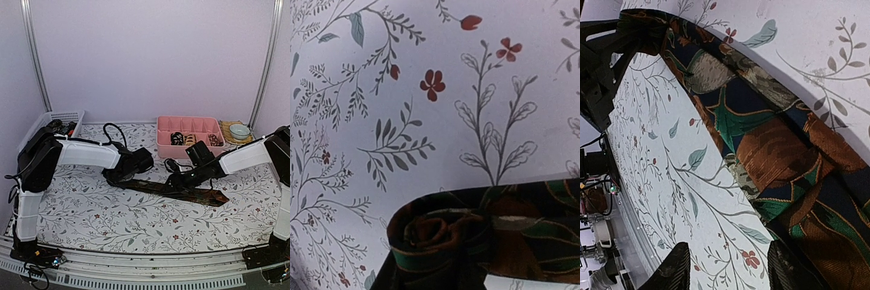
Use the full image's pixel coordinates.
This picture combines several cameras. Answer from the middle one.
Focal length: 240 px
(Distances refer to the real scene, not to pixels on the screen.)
spatial distance the spot at <498, 171> to the spot at <290, 85>:
26.2 centimetres
the spot at <290, 85> camera range:
24.8 centimetres
the spot at <332, 189> depth (from camera):
19.7 centimetres
deeper object, the spot at <466, 106> vs the spot at <442, 277>:
The spot at <466, 106>
distance from the spot at <466, 106> to the spot at <442, 277>:
7.9 centimetres
real distance the spot at <332, 189> to the spot at <514, 124>:
16.5 centimetres
range to the spot at <498, 171>:
10.9 centimetres
